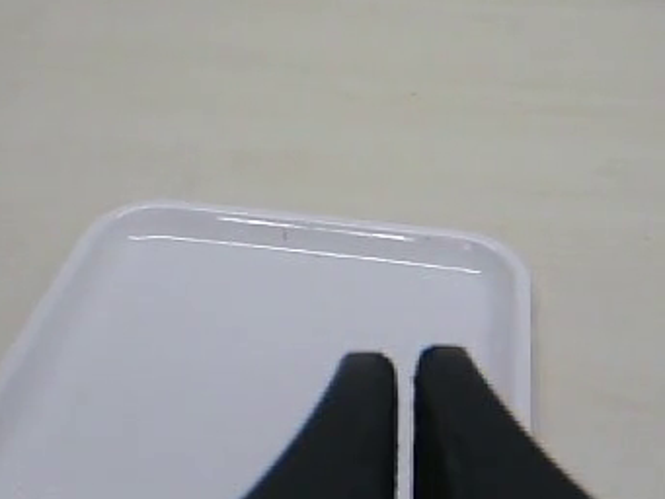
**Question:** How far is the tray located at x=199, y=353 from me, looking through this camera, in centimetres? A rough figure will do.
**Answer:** approx. 39 centimetres

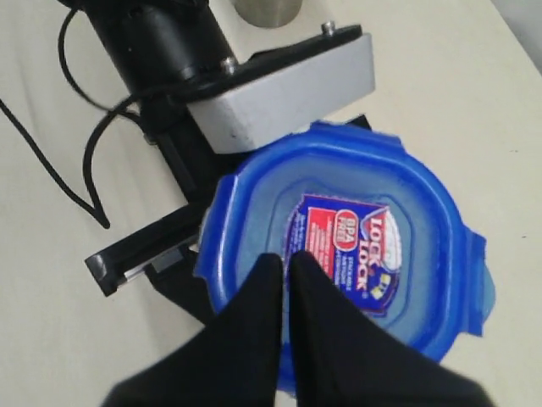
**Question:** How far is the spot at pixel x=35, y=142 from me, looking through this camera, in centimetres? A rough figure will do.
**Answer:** approx. 33 centimetres

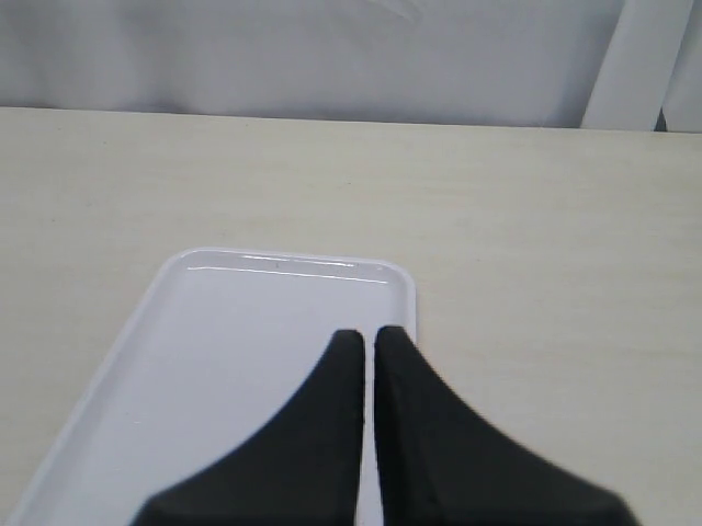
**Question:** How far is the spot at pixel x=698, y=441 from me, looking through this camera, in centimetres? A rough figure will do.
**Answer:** approx. 30 centimetres

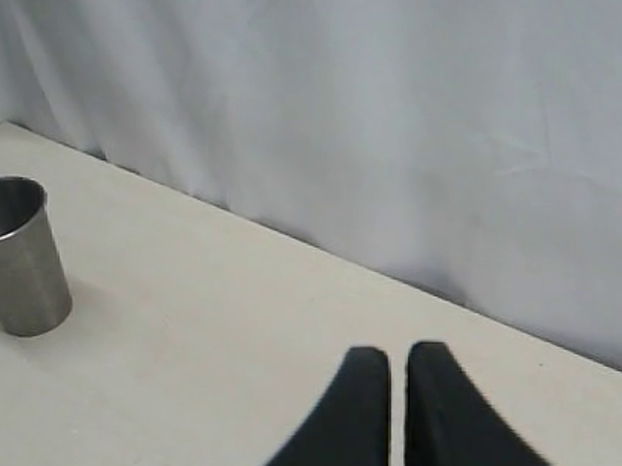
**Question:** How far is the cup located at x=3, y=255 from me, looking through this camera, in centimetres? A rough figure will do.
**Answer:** approx. 65 centimetres

